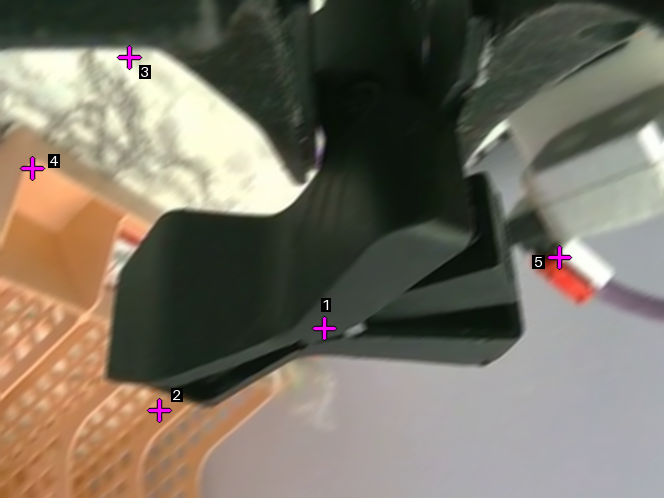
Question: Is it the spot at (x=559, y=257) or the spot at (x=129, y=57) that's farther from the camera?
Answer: The spot at (x=129, y=57)

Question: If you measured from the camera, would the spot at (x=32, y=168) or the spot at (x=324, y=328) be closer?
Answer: The spot at (x=324, y=328)

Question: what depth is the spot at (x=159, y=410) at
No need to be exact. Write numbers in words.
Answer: Sixty-three centimetres

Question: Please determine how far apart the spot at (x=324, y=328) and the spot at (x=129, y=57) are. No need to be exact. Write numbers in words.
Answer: Thirty-nine centimetres

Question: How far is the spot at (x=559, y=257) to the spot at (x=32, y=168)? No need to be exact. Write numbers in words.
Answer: Thirty-nine centimetres

